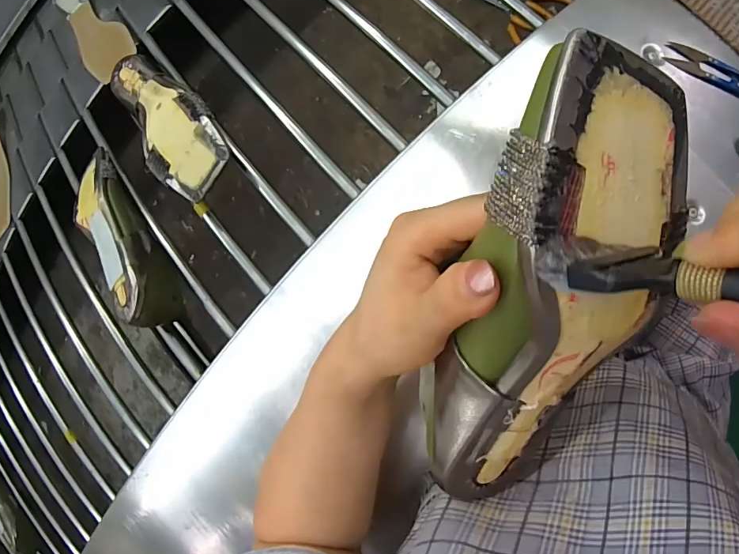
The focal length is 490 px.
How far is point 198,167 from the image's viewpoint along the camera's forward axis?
1.484 ft

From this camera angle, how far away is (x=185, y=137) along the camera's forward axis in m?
0.447

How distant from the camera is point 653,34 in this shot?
352 millimetres

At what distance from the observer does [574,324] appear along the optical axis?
6.52 inches

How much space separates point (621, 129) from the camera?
0.145 meters

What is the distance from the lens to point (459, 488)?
234 millimetres

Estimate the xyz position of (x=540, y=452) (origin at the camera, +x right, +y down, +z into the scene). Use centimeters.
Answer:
(9.7, 10.6, 26.2)

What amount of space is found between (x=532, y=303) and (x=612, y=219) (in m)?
0.041

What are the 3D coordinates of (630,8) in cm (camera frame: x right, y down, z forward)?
(23.0, -25.7, 35.7)

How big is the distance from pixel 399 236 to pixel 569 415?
0.159m

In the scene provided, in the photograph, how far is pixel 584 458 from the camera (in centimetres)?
24.2

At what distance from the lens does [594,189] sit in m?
0.147

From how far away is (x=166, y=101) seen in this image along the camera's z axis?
0.444 m

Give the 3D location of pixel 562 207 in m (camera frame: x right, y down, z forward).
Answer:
(0.061, -0.022, 0.146)
